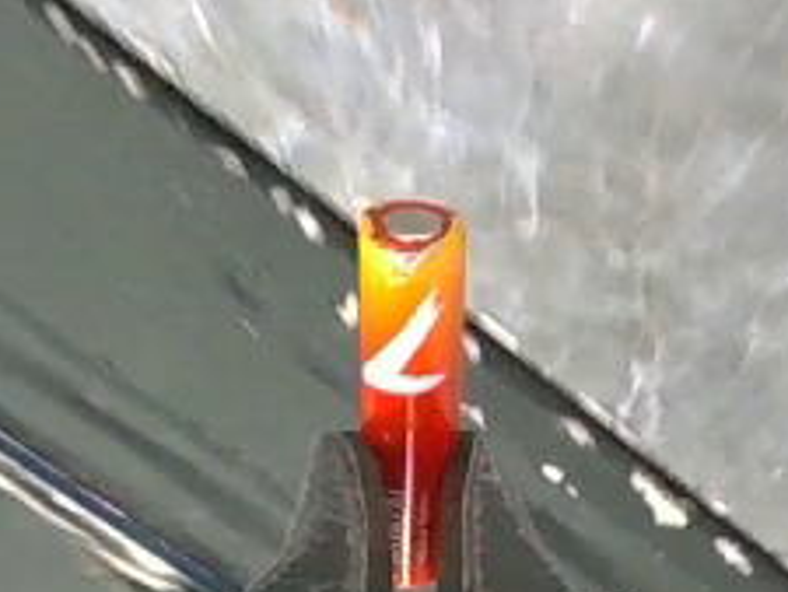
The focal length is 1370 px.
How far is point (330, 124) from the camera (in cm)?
19.4
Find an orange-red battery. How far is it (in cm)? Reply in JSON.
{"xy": [411, 236], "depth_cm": 12.9}
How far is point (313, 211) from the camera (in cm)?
20.0
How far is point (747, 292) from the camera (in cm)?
20.6
